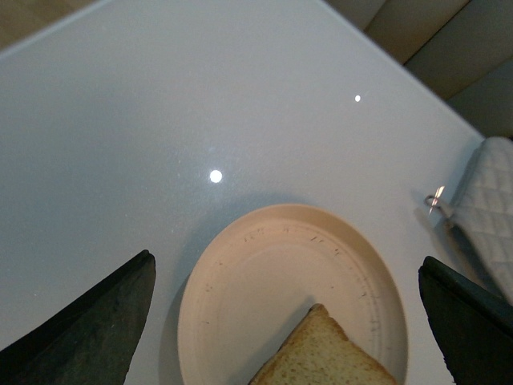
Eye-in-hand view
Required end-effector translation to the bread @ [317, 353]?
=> right 4.4 cm, down 18.1 cm, forward 9.1 cm
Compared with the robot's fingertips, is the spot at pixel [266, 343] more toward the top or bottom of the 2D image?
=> bottom
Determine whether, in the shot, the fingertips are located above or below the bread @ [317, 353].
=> above
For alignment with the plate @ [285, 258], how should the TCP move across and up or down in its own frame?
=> right 2.1 cm, down 14.7 cm
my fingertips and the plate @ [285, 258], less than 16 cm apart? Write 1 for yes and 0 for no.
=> 0
